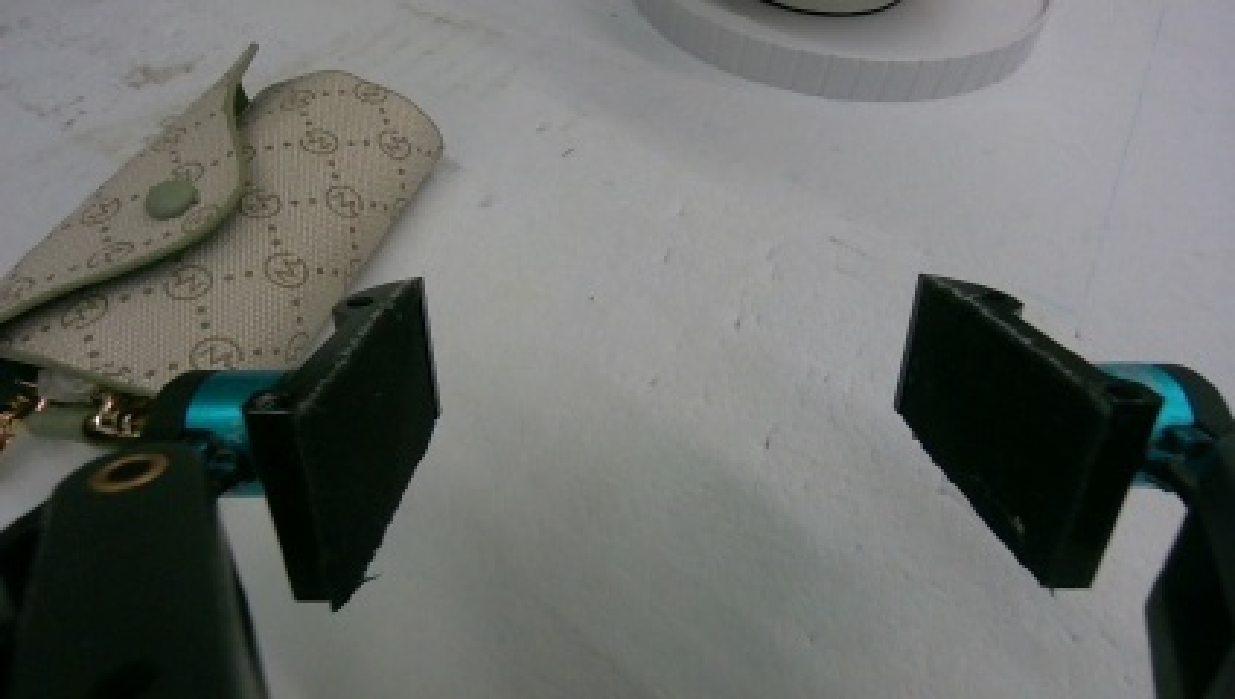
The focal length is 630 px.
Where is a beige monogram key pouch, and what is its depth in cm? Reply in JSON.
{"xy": [187, 278], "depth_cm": 12.8}
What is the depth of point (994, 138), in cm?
21.0
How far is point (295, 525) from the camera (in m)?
0.072
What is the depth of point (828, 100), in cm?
21.9
